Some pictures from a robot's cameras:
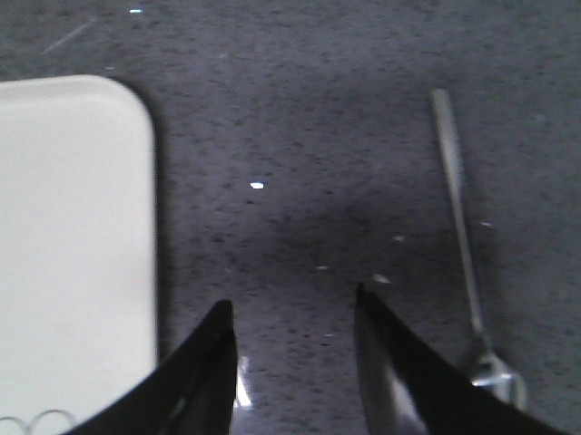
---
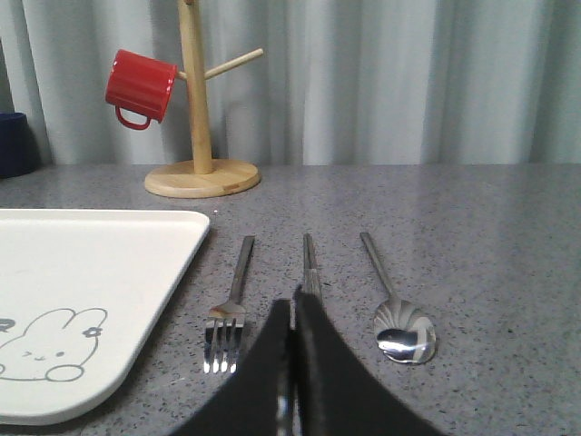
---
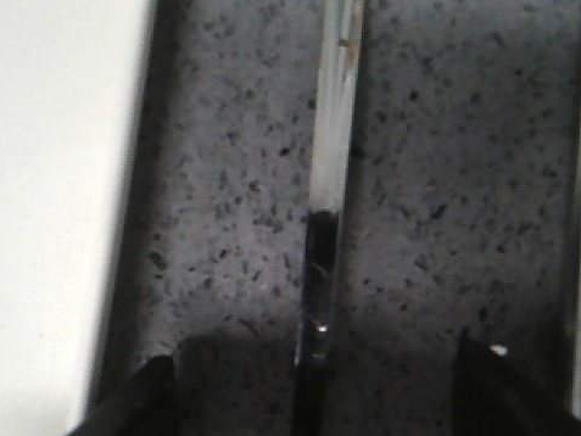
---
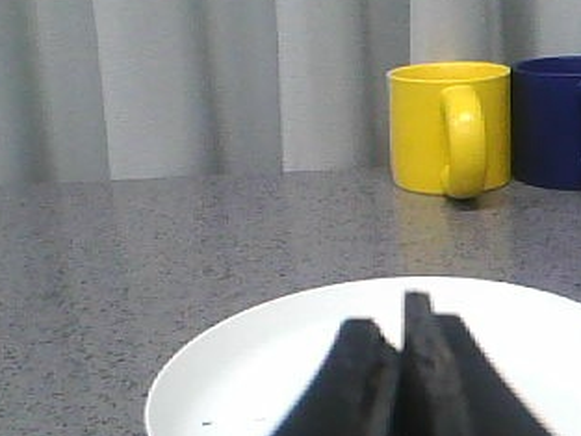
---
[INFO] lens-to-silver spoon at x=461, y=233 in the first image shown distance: 23.0 cm
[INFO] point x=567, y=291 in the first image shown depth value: 22.9 cm
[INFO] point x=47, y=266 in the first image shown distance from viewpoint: 21.8 cm
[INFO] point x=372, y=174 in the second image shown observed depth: 61.7 cm
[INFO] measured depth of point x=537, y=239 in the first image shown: 23.2 cm
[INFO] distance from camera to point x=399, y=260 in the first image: 22.8 cm
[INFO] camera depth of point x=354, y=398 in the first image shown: 21.9 cm
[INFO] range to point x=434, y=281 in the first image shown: 22.7 cm
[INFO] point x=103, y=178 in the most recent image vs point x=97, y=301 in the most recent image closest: point x=97, y=301 in the most recent image
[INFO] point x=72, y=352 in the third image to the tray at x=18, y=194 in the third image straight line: 3.6 cm
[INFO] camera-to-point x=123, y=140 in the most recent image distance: 73.0 cm
